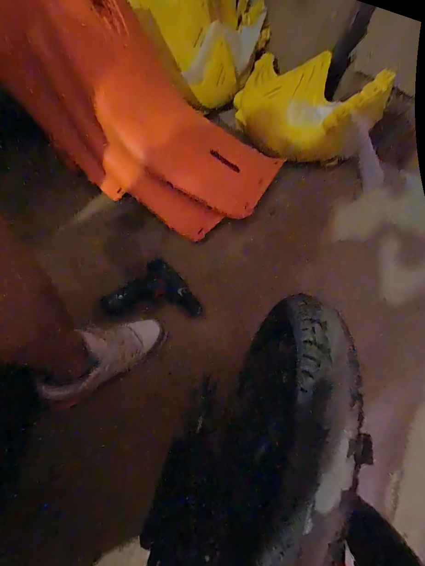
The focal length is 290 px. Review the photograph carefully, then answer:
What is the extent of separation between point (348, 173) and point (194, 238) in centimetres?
54.6

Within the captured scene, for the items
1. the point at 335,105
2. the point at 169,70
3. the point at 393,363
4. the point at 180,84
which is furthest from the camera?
the point at 335,105

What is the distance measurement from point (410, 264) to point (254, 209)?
1.506ft

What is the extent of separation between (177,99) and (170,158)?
0.642 feet

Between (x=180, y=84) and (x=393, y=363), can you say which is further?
(x=393, y=363)

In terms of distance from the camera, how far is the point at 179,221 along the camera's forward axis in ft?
2.475

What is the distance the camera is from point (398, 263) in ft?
2.648

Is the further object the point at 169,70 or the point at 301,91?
the point at 301,91

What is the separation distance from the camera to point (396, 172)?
90.1 centimetres

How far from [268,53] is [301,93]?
162 mm

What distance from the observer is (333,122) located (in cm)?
81.3

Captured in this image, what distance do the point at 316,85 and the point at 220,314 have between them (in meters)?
0.764

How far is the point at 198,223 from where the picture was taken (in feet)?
2.458

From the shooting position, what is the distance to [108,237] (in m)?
0.781

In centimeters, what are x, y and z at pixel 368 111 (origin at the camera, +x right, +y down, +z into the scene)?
(43.1, -47.5, 79.5)

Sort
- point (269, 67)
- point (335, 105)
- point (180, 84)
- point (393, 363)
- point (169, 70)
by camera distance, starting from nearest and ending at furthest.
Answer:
point (169, 70), point (180, 84), point (393, 363), point (335, 105), point (269, 67)

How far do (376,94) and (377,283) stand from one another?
0.506 metres

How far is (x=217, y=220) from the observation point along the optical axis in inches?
29.69

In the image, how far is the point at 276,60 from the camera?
3.062 feet

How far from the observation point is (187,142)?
0.706m

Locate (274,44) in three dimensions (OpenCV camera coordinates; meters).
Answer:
(0.187, -0.717, 0.864)

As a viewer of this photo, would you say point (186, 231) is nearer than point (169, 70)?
No

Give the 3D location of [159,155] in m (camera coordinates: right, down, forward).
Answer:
(-0.138, -0.332, 0.750)
